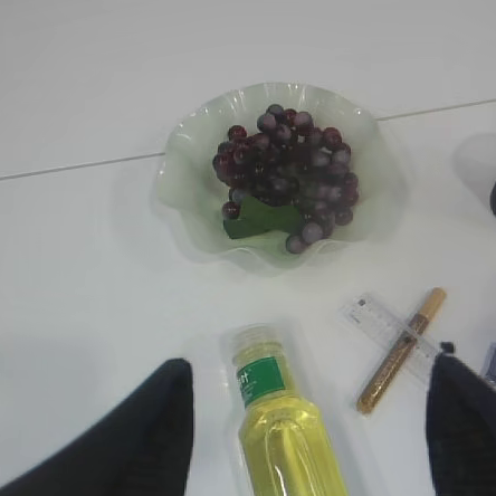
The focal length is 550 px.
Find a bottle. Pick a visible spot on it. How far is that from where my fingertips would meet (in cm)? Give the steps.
Where the fingertips would meet: pixel (310, 394), depth ≈ 12.0 cm
Bottle: pixel (297, 485), depth ≈ 36.4 cm
Ahead = object depth − fingertip depth = 36.4 − 12.0 = 24.4 cm
Right of the fingertips ≈ -0.4 cm
Down from the fingertips ≈ 12.3 cm
Total distance = √(ahead² + right² + down²) = √(24.4² + (-0.4)² + 12.3²) = 27.3 cm
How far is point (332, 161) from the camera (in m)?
0.515
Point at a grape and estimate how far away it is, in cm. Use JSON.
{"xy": [230, 209], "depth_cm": 50.1}
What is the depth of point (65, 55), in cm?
67.6
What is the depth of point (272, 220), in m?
0.488
